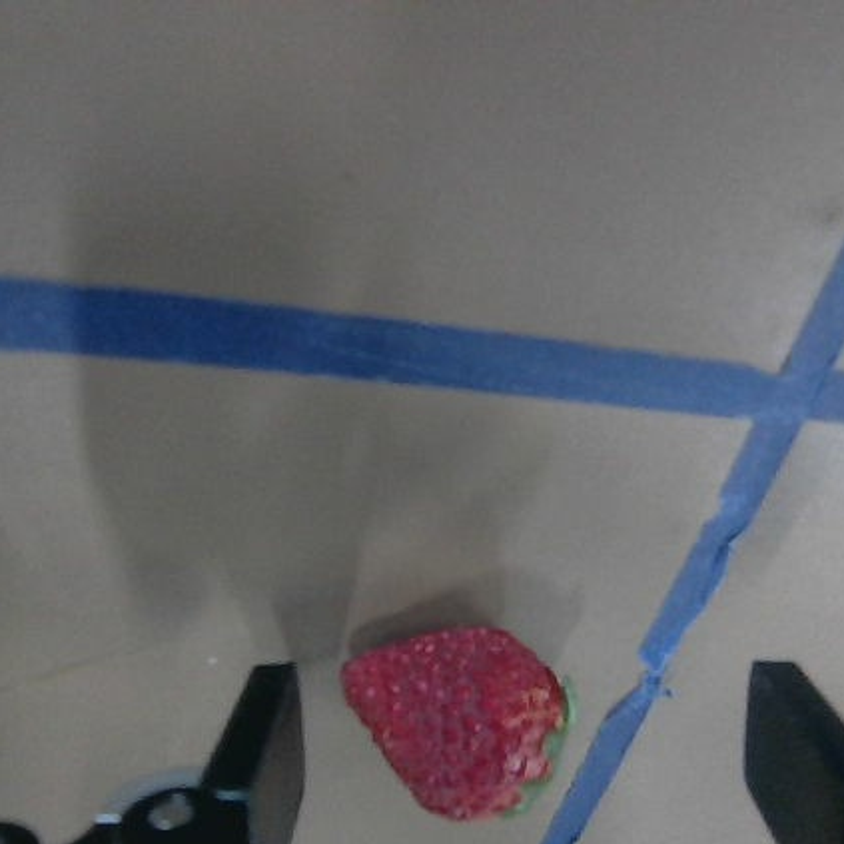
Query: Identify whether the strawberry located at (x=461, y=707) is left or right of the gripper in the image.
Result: Left.
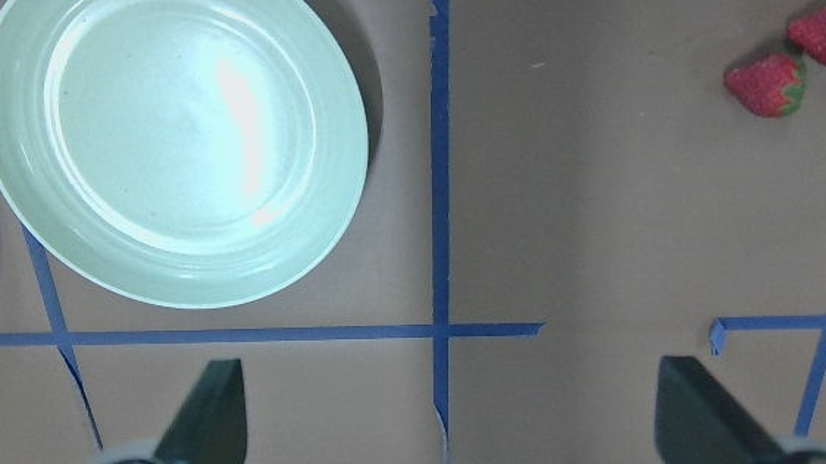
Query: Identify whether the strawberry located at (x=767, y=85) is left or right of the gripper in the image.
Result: Right.
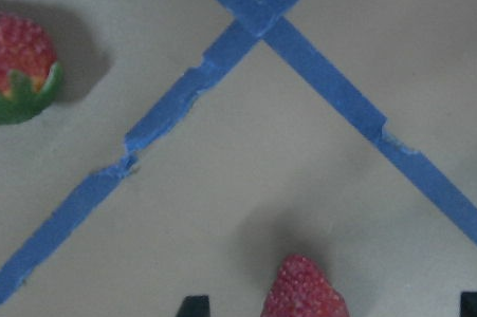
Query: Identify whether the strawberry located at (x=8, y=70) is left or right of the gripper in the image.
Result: Left.
